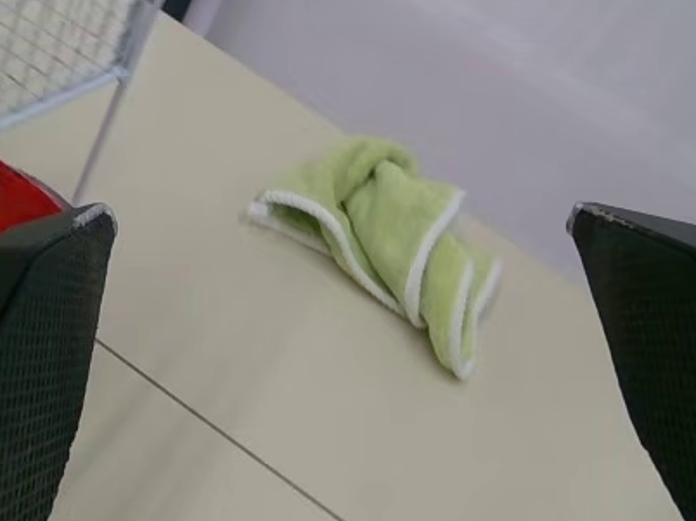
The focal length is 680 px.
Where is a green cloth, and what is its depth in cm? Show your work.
Position in the image: (359, 203)
Endpoints: (304, 164), (485, 304)
Apparent size = √((485 - 304)² + (304 - 164)²) = 229 px
Real size ≈ 16.3 cm
Distance from the camera = focal length · real size / apparent size = 680 · 16.3 / 229 = 48.4 cm
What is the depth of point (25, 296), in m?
0.07
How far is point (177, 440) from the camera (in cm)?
31.9
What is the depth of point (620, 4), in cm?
65.4
